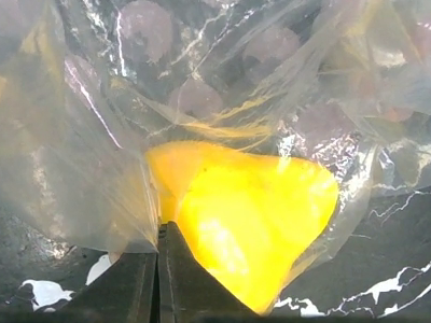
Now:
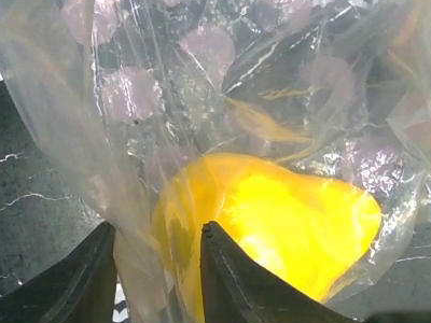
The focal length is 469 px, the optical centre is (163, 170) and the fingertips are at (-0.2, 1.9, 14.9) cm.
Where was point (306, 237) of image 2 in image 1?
[264, 225]
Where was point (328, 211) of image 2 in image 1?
[284, 196]
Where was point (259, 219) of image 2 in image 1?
[216, 213]
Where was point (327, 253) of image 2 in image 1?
[285, 238]
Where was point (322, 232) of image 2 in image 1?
[280, 217]
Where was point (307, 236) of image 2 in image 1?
[265, 223]
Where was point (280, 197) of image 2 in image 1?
[237, 188]
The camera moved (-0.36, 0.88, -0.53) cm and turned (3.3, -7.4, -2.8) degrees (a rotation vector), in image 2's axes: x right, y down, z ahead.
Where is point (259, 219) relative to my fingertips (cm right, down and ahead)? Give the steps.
In image 1: (216, 213)
Lens distortion: small
Corrected for the turn = (216, 213) rotated by (-3.3, 7.4, 2.8) degrees = (276, 246)
Disparity in y = 246 - 219 = 27 px
Pixels from centre = 246 - 170 = 76 px
Depth = (focal length * move down - pixels from centre * move ahead) / disparity = (469 * 0.88 - 76 * (-0.53)) / 27 = (412.72 - (-40.28)) / 27 = 453 / 27 = 16.8 cm
Right of the camera = (x - centre x) * depth / focal length = (259 - 163) * 16.8 / 469 = 3.4 cm
Down from the camera = (y - centre y) * depth / focal length = (219 - 170) * 16.8 / 469 = 1.8 cm
From the fingertips = (right, down, depth) - fingertips = (3.4, 1.8, 16.8) - (-0.2, 1.9, 14.9) = (3.6, -0.1, 1.9) cm
Would the fingertips close on that exact spot? maybe
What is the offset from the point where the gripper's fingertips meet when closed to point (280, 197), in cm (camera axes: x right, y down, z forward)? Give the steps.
In image 1: (237, 188)
Lens distortion: small
Corrected for the turn = (237, 188) rotated by (-3.3, 7.4, 2.8) degrees = (299, 221)
Disparity in y = 221 - 197 = 24 px
Pixels from centre = 221 - 170 = 51 px
Depth = (focal length * move down - pixels from centre * move ahead) / disparity = (469 * 0.88 - 51 * (-0.53)) / 24 = (412.72 - (-27.03)) / 24 = 439.75 / 24 = 18.3 cm
Right of the camera = (x - centre x) * depth / focal length = (280 - 163) * 18.3 / 469 = 4.6 cm
Down from the camera = (y - centre y) * depth / focal length = (197 - 170) * 18.3 / 469 = 1.1 cm
From the fingertips = (right, down, depth) - fingertips = (4.6, 1.1, 18.3) - (-0.2, 1.9, 14.9) = (4.8, -0.8, 3.4) cm
Would the fingertips close on that exact spot? no
